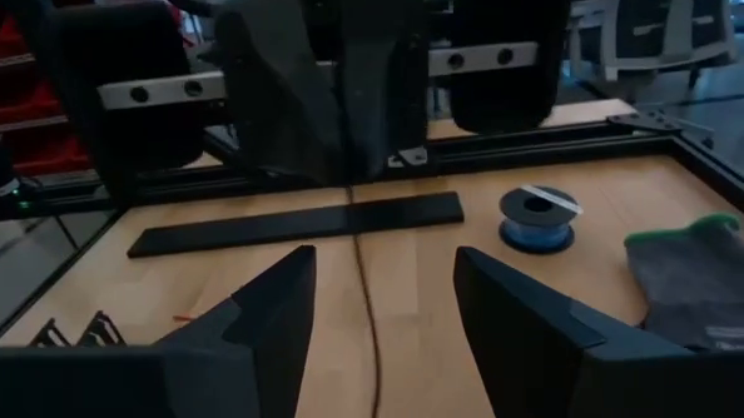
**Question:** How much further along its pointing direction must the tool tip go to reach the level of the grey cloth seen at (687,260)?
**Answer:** 176 millimetres.

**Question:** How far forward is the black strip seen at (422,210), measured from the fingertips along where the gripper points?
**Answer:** 330 millimetres.

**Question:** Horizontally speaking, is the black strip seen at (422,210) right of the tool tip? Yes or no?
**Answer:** Yes.

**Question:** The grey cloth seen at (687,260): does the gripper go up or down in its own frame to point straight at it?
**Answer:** Down.

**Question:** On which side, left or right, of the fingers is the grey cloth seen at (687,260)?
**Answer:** Right.

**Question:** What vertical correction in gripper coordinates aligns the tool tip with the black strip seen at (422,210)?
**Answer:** 123 millimetres down.

